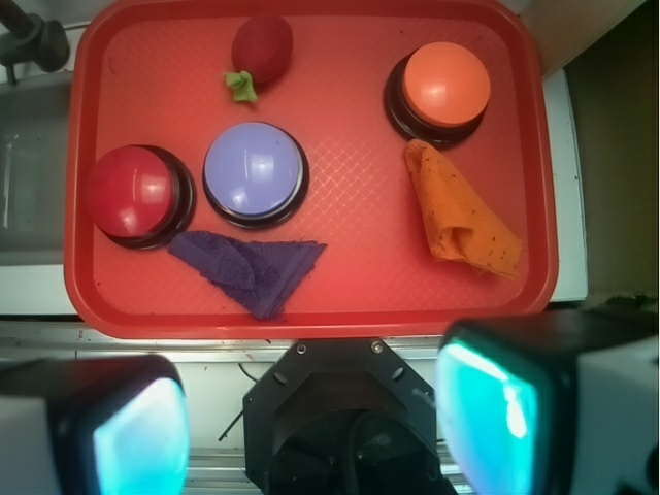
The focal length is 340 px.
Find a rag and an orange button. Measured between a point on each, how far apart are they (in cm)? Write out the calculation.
Rag: at (458, 219), depth ≈ 22.7 cm
Orange button: at (443, 88), depth ≈ 26.3 cm
Difference in the image plane ≈ 10.8 cm
Depth difference = 26.3 − 22.7 = 3.6 cm
Straight-line distance = √(difference in the image plane² + depth difference²) = √(10.8² + 3.6²) = 11.4 cm
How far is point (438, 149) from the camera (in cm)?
29.7
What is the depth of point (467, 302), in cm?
29.3
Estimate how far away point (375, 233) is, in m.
0.293
